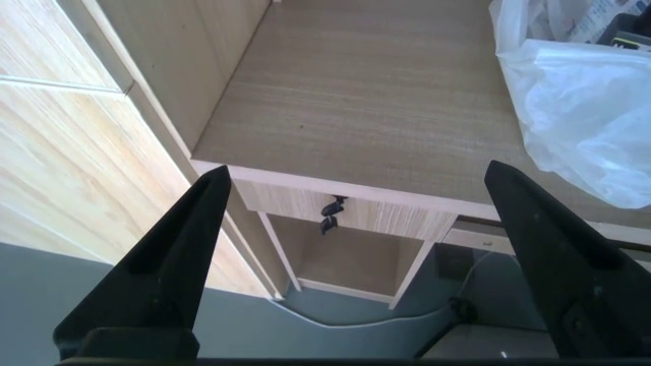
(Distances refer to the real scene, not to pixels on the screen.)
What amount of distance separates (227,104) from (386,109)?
0.631 ft

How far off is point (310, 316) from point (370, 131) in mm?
679

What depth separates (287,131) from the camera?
1.243 feet

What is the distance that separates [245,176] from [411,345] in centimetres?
71.8

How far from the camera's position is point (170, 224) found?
0.095 m

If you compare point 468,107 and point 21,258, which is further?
point 21,258

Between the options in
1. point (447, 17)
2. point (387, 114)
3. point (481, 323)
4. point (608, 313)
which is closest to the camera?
point (608, 313)

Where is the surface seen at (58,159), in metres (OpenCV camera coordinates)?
(-0.316, -0.035, 0.388)

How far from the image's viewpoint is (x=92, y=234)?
63.3 cm

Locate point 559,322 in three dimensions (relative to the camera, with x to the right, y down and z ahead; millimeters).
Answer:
(64, 36, 89)

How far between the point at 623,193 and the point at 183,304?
1.181 ft

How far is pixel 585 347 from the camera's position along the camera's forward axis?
3.13 inches

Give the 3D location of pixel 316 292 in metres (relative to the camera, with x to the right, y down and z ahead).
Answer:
(-0.022, 0.295, 0.937)

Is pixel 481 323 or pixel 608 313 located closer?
pixel 608 313

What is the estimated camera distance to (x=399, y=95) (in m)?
0.403

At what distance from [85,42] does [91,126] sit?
114mm

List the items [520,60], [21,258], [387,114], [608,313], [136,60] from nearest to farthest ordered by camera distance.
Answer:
[608,313]
[136,60]
[520,60]
[387,114]
[21,258]

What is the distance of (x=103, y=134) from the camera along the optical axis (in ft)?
1.071

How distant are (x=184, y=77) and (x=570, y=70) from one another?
0.359m

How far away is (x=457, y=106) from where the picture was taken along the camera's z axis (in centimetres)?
39.1

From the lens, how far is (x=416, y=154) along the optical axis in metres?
0.356

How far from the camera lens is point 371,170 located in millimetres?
347

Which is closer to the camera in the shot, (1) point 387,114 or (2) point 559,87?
(2) point 559,87
